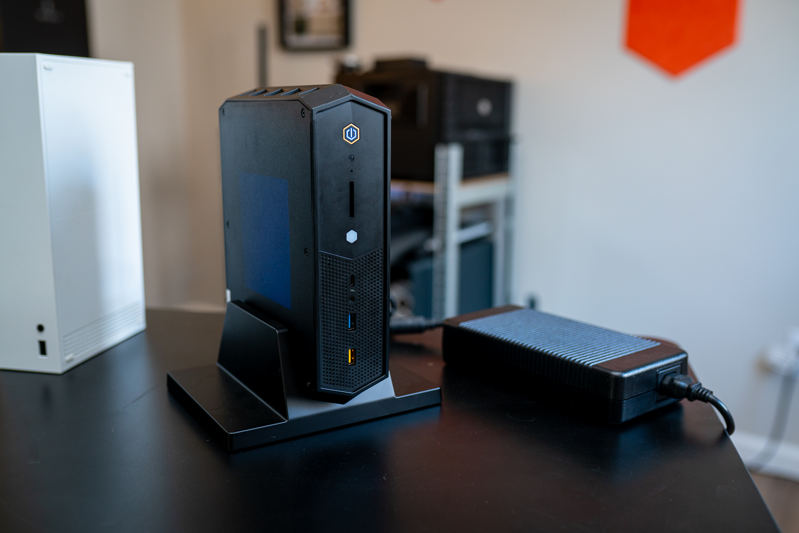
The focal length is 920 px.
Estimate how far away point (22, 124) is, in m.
0.663
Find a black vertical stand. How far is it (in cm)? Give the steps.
Pixel: (274, 392)
Opposite edges: (166, 378), (439, 402)
Size in the image = sqrt((439 - 166)^2 + (402 - 378)^2) = 274 px
True size: about 18.0 cm
Distance = focal length * true size / size in the image = 920 * 18.0 / 274 = 60.4 cm
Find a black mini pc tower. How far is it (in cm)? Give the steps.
Pixel: (301, 270)
Opposite edges: (292, 436), (314, 88)
Size in the image = sqrt((314 - 292)^2 + (436 - 88)^2) = 349 px
True size: about 22.2 cm
Distance = focal length * true size / size in the image = 920 * 22.2 / 349 = 58.5 cm
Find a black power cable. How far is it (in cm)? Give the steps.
Pixel: (694, 393)
Opposite edges: (664, 377), (734, 420)
Size in the image = sqrt((734 - 664)^2 + (420 - 377)^2) = 82 px
True size: about 5.5 cm
Distance = focal length * true size / size in the image = 920 * 5.5 / 82 = 61.7 cm
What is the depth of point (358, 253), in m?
0.576
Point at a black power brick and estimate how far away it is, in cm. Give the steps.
Pixel: (575, 363)
Opposite edges: (443, 331), (728, 411)
Size in the image = sqrt((728 - 443)^2 + (411 - 331)^2) = 296 px
True size: about 20.1 cm
Distance = focal length * true size / size in the image = 920 * 20.1 / 296 = 62.5 cm
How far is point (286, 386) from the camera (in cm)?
58.4
